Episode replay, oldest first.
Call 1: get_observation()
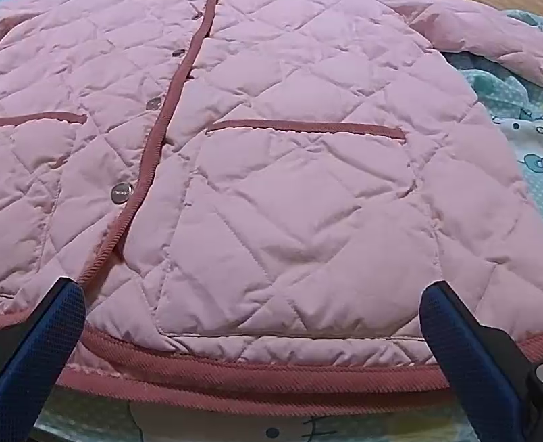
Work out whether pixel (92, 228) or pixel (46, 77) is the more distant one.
pixel (46, 77)
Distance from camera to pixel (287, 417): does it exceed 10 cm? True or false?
true
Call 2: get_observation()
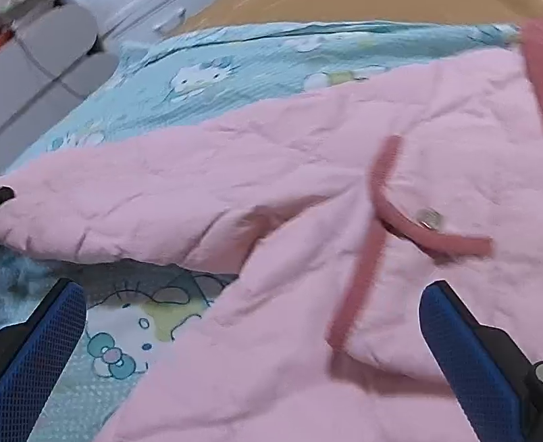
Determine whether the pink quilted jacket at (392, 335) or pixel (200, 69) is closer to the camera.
pink quilted jacket at (392, 335)
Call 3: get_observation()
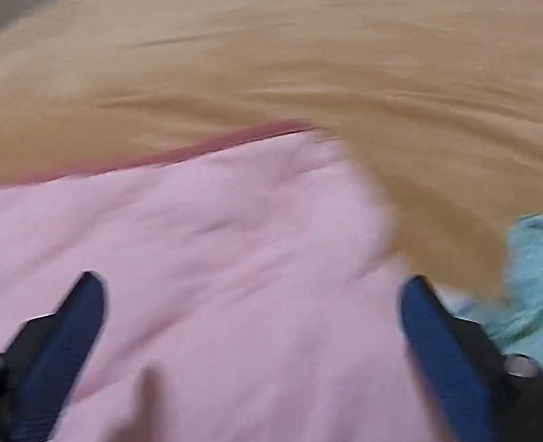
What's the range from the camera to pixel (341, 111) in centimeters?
34.8
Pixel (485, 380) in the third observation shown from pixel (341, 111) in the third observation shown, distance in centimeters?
30.6
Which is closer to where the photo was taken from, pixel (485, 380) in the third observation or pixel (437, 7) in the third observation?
pixel (485, 380) in the third observation
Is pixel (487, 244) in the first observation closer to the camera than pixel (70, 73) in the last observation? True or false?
true
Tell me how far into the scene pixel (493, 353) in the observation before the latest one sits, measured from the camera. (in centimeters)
7.8
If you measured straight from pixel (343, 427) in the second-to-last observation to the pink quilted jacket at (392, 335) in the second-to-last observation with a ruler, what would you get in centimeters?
5.3
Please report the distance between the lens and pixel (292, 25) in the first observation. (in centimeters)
40.5
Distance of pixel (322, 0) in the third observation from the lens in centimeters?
60.4
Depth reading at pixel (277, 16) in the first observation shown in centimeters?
42.3
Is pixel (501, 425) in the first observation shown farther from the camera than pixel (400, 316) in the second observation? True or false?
false
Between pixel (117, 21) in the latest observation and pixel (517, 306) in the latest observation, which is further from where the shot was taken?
pixel (117, 21) in the latest observation
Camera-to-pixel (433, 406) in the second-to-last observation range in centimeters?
17.6
